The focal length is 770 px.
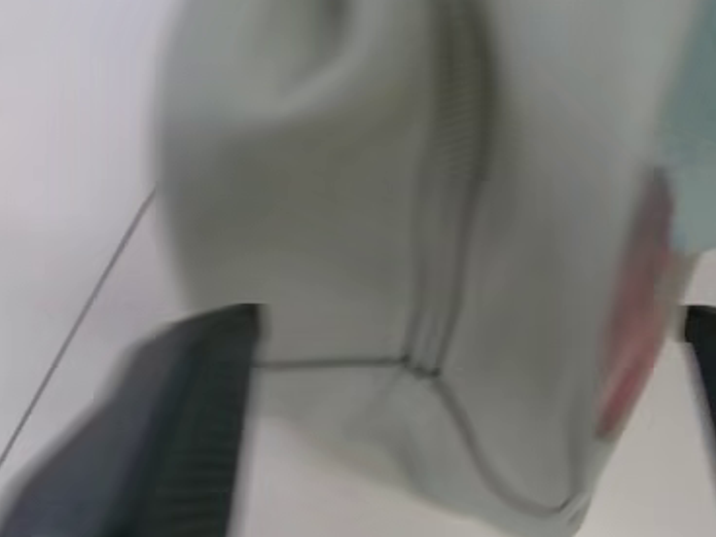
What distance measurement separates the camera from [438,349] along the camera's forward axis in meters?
0.130

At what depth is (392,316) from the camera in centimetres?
12.2

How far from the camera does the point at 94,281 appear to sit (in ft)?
0.842

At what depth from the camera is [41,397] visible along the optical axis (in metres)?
0.240

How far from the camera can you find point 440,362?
13.4 centimetres

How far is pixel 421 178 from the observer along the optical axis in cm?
10.3

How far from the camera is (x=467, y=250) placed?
112 mm

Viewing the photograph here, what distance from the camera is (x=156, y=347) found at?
0.281 ft
